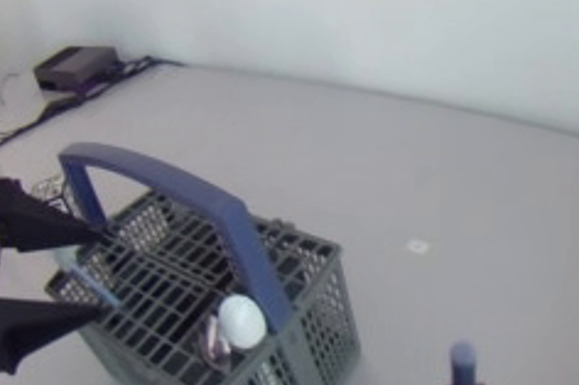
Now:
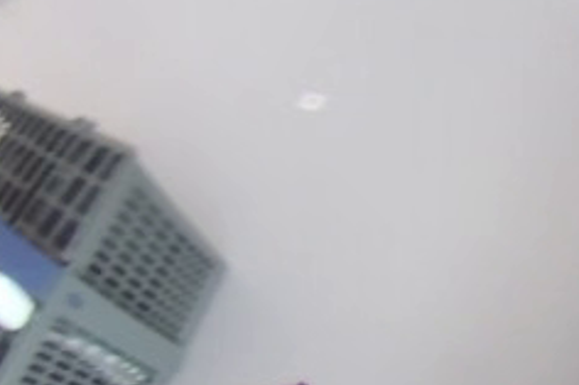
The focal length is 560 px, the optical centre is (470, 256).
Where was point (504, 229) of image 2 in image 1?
[564, 340]
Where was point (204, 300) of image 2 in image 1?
[349, 368]
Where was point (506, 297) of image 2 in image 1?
[568, 382]
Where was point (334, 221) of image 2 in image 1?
[443, 329]
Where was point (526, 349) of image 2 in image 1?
out of view
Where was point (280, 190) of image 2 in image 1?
[399, 305]
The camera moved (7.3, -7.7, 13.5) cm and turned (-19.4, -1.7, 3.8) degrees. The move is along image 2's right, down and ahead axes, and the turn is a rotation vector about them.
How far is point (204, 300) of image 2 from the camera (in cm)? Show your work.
In image 1: (349, 368)
Lens distortion: too large to triangulate
Depth ≈ 31.0 cm
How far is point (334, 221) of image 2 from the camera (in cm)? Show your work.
In image 1: (443, 329)
Lens distortion: small
With the camera's turn undone = (443, 329) rotated by (19.4, 1.7, -3.8) degrees = (458, 139)
Parallax in x = 458 − 334 = 124 px
Pixels from centre = 458 − 470 = -12 px
Depth = (focal length × move right − pixels from centre × move ahead) ÷ parallax = (560 × 7.3 − (-12) × 13.5) ÷ 124 = (4088 − (-162)) ÷ 124 = 4250 ÷ 124 = 34.3 cm
